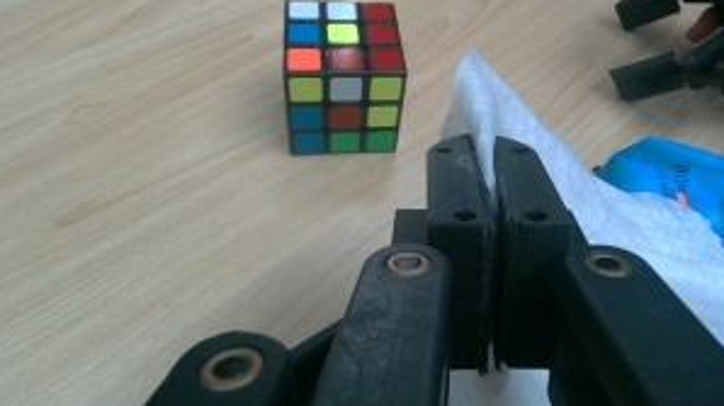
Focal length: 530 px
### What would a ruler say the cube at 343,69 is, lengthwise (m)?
Estimated 0.077 meters.

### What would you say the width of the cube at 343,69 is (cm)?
That'd be about 5.3 centimeters.

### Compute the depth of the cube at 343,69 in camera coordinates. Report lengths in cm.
It's roughly 23.8 centimeters from the lens.

